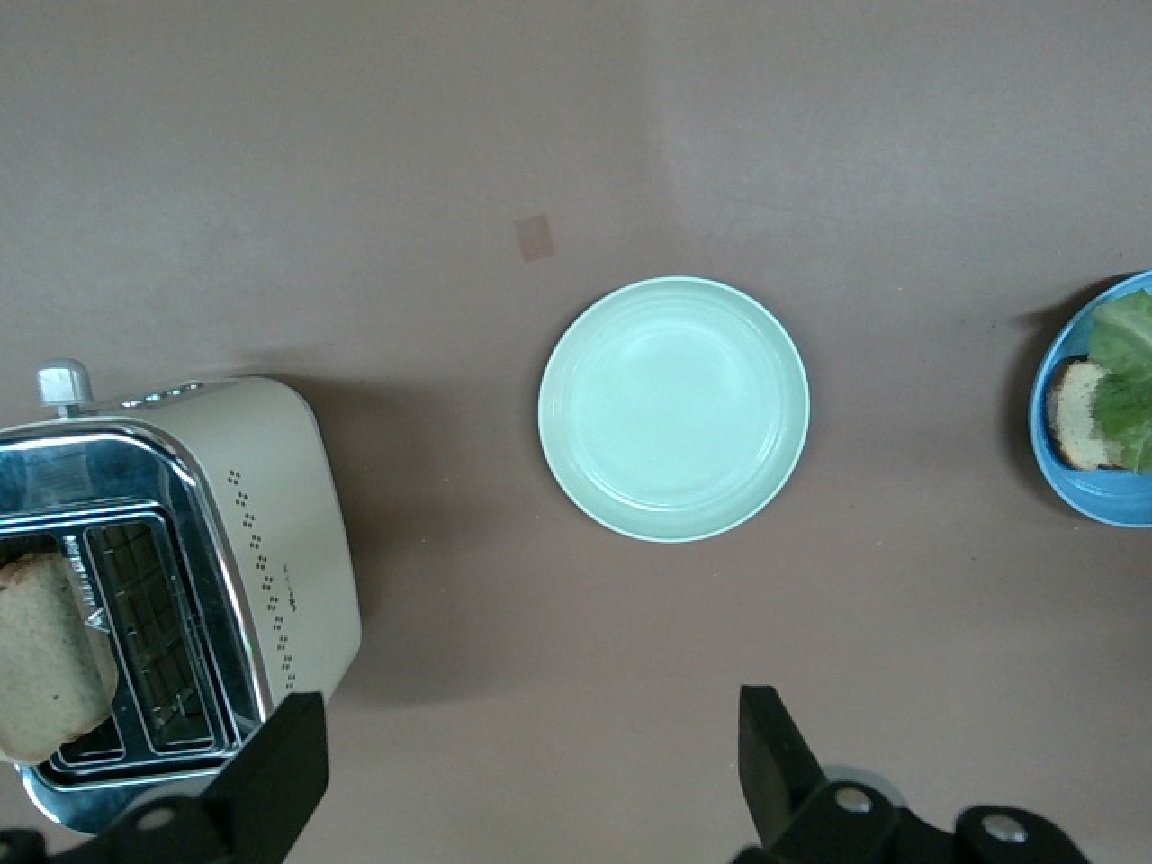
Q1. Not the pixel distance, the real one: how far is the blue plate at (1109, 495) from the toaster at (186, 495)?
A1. 25.4 inches

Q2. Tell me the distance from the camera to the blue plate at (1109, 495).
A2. 21.3 inches

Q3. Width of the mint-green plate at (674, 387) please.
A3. 7.9 inches

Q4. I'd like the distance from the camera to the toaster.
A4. 14.2 inches

